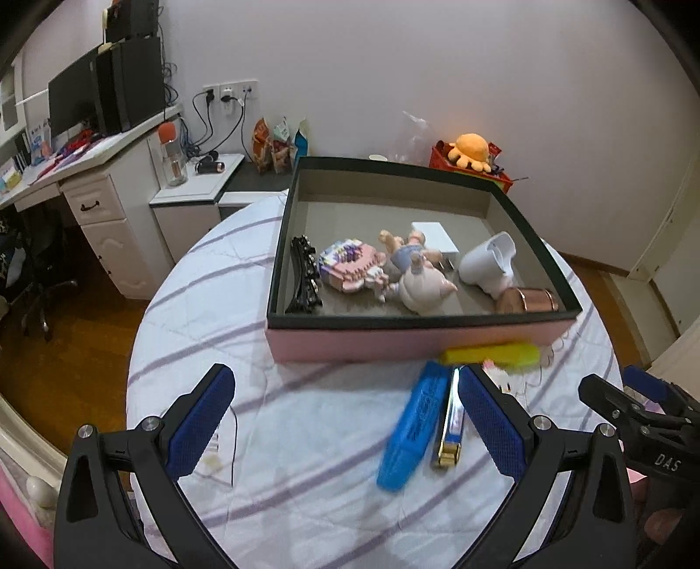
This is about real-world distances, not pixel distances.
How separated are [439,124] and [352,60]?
459 mm

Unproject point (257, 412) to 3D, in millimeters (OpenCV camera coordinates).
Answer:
(-60, 86, 166)

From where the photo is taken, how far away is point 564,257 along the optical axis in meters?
1.517

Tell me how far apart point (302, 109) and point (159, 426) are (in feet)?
3.827

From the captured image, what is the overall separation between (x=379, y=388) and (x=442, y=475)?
0.275ft

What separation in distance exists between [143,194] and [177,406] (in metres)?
1.044

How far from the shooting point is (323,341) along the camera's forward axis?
0.175 m

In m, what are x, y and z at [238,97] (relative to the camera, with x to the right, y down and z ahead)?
(-0.435, -0.792, 0.849)

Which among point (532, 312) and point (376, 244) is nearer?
point (532, 312)

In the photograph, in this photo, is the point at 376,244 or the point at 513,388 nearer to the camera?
the point at 513,388

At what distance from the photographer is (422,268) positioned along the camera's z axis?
0.681ft

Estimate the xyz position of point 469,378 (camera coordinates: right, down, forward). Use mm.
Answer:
(51, 36, 97)

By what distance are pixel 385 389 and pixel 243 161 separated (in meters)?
1.199

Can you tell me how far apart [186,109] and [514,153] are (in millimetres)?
1550

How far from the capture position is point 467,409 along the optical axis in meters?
0.095

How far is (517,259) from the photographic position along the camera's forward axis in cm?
28.6

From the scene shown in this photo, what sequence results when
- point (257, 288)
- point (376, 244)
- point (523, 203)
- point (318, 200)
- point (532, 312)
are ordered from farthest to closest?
1. point (523, 203)
2. point (318, 200)
3. point (376, 244)
4. point (257, 288)
5. point (532, 312)

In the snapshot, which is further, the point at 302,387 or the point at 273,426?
the point at 302,387

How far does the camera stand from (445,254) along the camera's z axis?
260mm

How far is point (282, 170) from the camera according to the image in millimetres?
1019

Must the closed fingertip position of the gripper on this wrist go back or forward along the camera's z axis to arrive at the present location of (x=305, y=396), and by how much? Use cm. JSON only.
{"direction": "forward", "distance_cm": 4.9}

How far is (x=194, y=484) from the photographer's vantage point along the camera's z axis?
0.124 m

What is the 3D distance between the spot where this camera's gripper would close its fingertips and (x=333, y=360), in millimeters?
69

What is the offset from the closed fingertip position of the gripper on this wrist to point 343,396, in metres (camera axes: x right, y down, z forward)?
(0.000, 0.043, 0.053)

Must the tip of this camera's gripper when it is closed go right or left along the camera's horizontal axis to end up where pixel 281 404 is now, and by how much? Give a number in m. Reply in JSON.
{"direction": "left", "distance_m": 0.043}

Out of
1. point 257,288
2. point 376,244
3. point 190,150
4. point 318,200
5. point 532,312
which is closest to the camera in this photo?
point 532,312

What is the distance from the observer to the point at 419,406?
0.565ft
